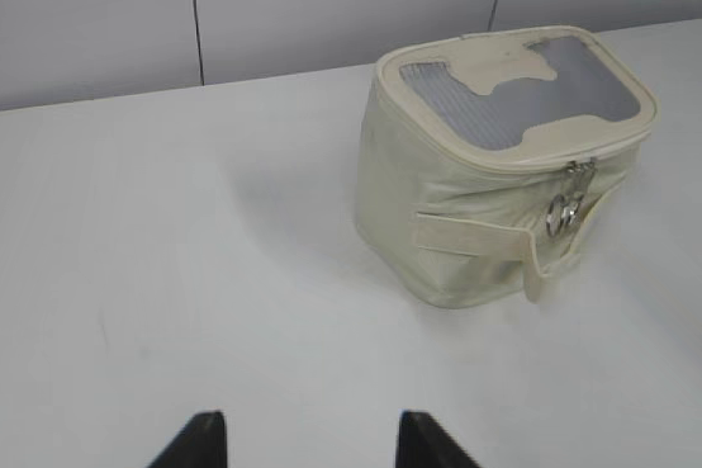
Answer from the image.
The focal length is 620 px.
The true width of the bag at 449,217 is 0.17 meters.
